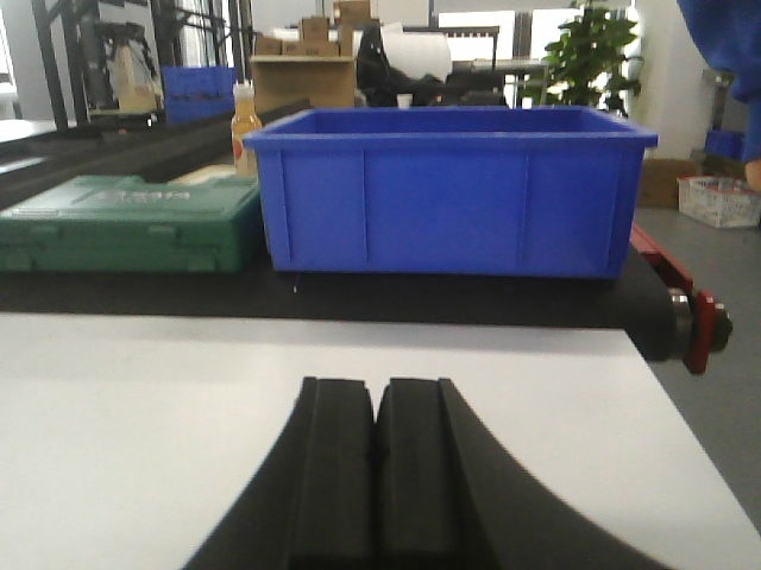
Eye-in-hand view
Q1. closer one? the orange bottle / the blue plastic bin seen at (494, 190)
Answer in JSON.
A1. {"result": "blue plastic bin"}

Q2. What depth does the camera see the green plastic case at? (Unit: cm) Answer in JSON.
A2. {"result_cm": 76.0}

